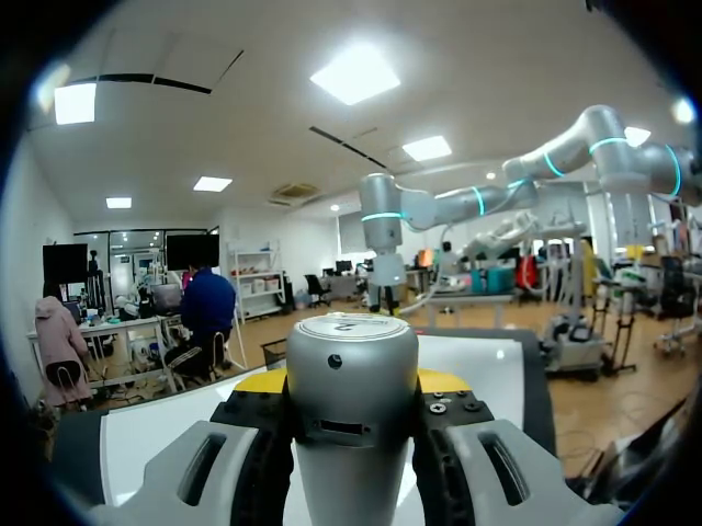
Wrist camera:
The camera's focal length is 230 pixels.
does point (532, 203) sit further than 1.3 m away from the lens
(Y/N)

N.

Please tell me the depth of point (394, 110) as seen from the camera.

Approx. 2.06 m.

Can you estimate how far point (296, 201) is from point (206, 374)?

Approx. 4.34 m.

